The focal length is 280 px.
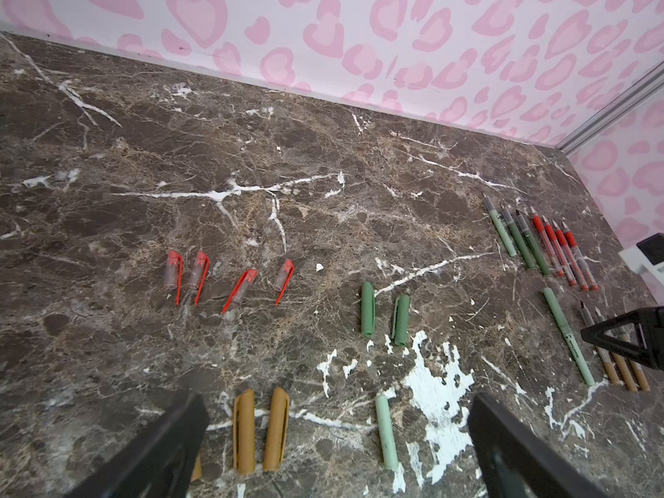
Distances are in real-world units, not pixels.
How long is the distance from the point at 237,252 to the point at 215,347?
0.309 ft

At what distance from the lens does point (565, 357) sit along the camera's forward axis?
0.41 metres

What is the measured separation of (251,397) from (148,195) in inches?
8.81

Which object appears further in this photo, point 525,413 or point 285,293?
point 525,413

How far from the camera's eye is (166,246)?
0.29m

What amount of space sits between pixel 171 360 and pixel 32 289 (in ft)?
0.41

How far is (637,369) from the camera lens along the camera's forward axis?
0.45 m

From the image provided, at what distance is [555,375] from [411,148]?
39.5 cm

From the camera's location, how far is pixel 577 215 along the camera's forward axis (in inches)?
24.16

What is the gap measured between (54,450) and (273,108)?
16.39 inches

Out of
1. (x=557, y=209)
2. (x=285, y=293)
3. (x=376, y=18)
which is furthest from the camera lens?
(x=557, y=209)

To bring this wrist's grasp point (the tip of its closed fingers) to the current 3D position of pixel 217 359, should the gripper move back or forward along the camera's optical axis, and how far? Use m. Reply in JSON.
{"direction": "forward", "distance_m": 0.166}

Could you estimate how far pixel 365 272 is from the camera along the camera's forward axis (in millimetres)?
358

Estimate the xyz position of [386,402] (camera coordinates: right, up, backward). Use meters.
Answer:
(0.055, -0.145, -0.281)

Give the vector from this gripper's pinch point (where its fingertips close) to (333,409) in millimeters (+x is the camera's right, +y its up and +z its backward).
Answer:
(1, -98, -182)

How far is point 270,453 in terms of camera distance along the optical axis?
23.6 cm

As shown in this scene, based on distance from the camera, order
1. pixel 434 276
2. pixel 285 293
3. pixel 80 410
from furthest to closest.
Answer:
pixel 434 276 > pixel 285 293 > pixel 80 410

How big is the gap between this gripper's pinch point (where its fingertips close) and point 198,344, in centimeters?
21.0

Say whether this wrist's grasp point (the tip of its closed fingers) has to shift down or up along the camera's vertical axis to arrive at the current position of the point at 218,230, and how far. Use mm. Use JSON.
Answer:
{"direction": "up", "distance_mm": 70}

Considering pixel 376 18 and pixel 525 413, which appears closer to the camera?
pixel 525 413

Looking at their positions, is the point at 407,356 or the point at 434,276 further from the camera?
the point at 434,276

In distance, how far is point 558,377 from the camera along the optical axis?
0.39m

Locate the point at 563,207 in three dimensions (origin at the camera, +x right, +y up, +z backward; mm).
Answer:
(509, 86, -608)

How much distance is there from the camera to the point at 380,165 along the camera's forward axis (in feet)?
1.49

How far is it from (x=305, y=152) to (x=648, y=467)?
63.2 cm

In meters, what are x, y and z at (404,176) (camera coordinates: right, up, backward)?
(0.120, 0.113, -0.463)

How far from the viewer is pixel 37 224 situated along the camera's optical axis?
10.09 inches
